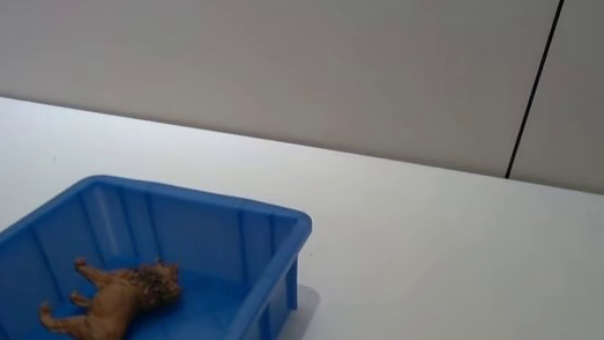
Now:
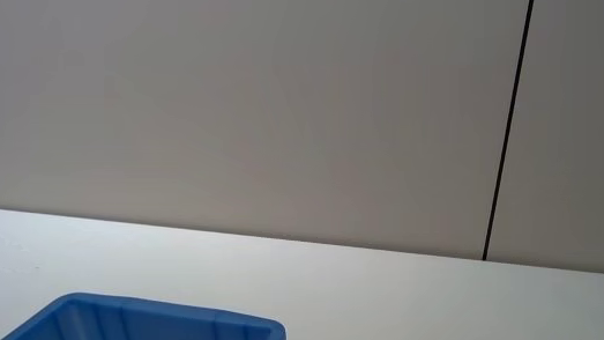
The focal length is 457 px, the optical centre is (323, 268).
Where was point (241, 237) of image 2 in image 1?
[261, 140]
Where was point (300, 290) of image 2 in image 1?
[321, 195]
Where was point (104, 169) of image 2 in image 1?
[120, 59]
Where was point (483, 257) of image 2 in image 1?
[506, 174]
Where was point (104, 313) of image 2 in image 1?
[129, 196]
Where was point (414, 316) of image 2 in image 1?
[433, 226]
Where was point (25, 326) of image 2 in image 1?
[54, 202]
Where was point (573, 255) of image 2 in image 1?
[599, 178]
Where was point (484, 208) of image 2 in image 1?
[514, 123]
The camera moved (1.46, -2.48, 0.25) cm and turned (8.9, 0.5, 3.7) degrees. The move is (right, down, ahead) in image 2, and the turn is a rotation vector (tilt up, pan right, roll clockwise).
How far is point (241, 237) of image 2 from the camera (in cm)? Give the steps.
Same point in image 1: (261, 140)
Lens distortion: small
Corrected for the turn = (261, 140) rotated by (-8.9, -0.5, -3.7) degrees = (253, 218)
Disparity in y = 218 − 237 = -19 px
Pixels from centre = 218 − 268 = -50 px
Depth = (focal length × move down − pixels from centre × move ahead) / disparity = (457 × (-2.48) − (-50) × 0.25) / (-19) = (-1133.36 − (-12.5)) / (-19) = -1120.86 / (-19) = 59.0 cm
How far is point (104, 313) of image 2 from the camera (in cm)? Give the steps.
Same point in image 1: (129, 196)
Lens distortion: small
Corrected for the turn = (129, 196) rotated by (-8.9, -0.5, -3.7) degrees = (124, 280)
Disparity in y = 280 − 313 = -33 px
Pixels from centre = 280 − 268 = 12 px
Depth = (focal length × move down − pixels from centre × move ahead) / disparity = (457 × (-2.48) − 12 × 0.25) / (-33) = (-1133.36 − 3) / (-33) = -1136.36 / (-33) = 34.4 cm
